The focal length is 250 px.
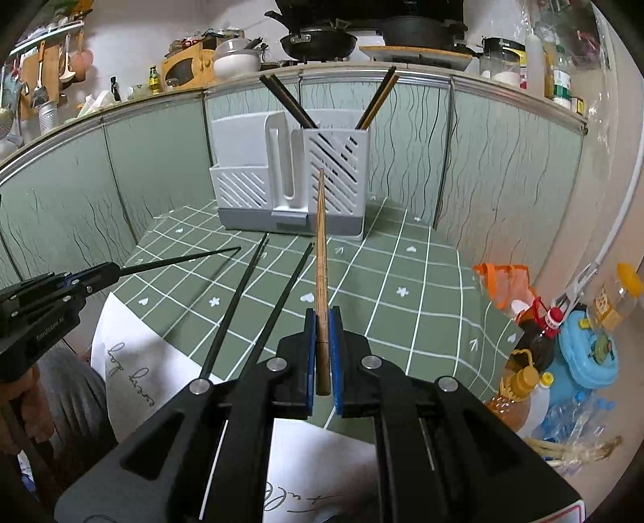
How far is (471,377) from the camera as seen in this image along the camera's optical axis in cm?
19.8

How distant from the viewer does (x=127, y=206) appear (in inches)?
25.39

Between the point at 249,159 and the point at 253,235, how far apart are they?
120mm

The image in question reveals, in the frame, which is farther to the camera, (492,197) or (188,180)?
(188,180)

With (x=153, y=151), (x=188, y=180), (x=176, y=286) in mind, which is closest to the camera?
(x=176, y=286)

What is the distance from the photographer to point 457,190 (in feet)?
2.001

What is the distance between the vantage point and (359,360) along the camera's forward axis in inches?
3.23

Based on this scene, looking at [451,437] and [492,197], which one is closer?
[451,437]

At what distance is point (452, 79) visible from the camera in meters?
0.446

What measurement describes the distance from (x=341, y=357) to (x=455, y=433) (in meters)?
0.049

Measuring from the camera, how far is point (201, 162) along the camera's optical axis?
0.910 metres

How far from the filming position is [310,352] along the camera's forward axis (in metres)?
0.087

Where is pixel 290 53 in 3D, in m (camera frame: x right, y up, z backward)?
(-0.120, 0.855, -0.773)

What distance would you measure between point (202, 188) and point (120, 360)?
91.7 centimetres

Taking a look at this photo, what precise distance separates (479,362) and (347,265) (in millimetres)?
203

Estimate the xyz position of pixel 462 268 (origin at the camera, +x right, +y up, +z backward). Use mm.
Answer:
(200, -16, -306)

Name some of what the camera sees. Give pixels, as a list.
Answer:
- wooden chopstick (320, 249)

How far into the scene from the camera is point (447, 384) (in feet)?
0.216
